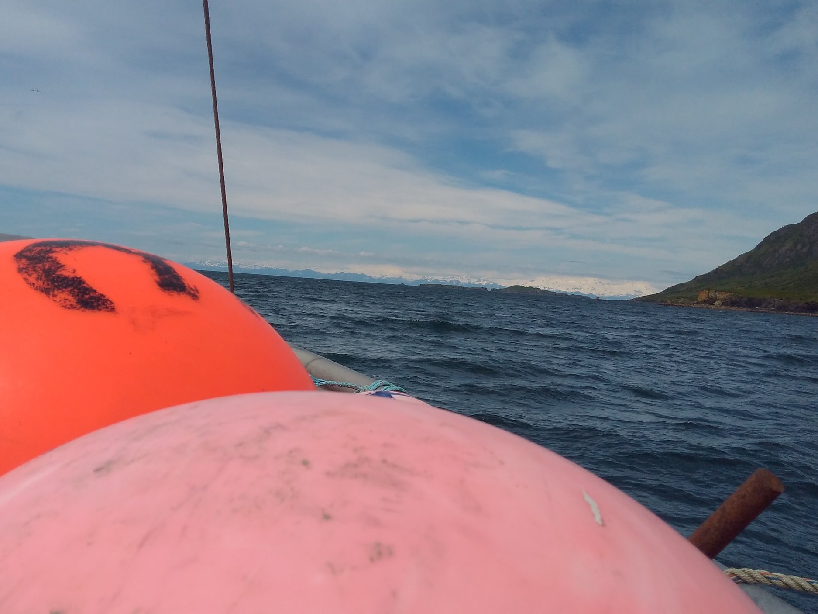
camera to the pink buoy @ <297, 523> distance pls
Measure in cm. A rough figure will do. 29 centimetres
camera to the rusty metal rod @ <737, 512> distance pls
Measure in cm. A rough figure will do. 49 centimetres
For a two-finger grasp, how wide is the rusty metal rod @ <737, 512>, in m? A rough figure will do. 0.03 metres
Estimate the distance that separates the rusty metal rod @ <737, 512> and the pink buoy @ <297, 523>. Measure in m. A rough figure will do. 0.39 metres
